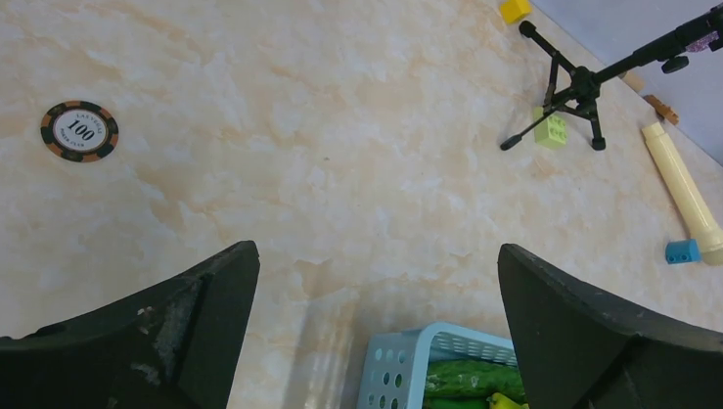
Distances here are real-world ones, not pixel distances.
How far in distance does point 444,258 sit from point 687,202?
0.48 m

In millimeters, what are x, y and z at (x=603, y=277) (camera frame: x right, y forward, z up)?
(296, 506, -89)

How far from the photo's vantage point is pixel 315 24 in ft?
1.23

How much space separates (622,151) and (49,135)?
2.194ft

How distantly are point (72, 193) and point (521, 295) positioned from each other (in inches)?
10.19

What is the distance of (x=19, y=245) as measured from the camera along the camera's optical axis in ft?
0.78

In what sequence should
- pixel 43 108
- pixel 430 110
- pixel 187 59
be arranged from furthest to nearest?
1. pixel 430 110
2. pixel 187 59
3. pixel 43 108

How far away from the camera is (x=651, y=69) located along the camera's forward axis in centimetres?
66.5

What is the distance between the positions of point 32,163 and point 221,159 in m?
0.11

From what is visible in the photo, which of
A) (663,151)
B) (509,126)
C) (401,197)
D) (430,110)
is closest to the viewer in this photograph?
(401,197)

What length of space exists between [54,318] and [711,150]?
1031 millimetres

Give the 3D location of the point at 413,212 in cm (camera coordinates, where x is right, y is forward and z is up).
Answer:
(4.7, 38.1, -0.7)

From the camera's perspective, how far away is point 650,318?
0.08 meters

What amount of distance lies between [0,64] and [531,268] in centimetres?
31.1

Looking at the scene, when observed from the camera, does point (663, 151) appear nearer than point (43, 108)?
No

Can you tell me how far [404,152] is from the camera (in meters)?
0.39

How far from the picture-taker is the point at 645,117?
0.67 m

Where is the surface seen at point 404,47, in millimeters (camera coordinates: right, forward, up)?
(44, 426, 160)

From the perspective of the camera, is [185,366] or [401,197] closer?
[185,366]

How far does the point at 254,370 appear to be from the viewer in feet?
0.93

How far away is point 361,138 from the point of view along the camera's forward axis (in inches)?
14.64

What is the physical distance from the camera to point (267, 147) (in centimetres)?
32.5

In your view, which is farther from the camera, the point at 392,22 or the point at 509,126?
the point at 509,126
